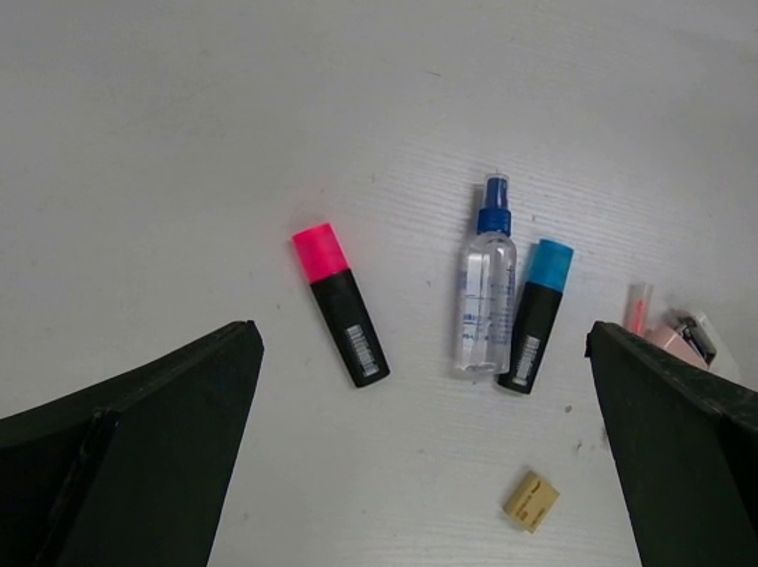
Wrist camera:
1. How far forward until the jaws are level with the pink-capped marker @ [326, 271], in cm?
That'd be 13.5 centimetres.
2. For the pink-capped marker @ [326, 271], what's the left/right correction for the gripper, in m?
Close to 0.067 metres to the left.
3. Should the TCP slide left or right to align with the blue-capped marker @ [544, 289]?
For the blue-capped marker @ [544, 289], it's right.
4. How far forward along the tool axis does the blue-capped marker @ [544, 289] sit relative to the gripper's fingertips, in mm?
145 millimetres from the fingertips.
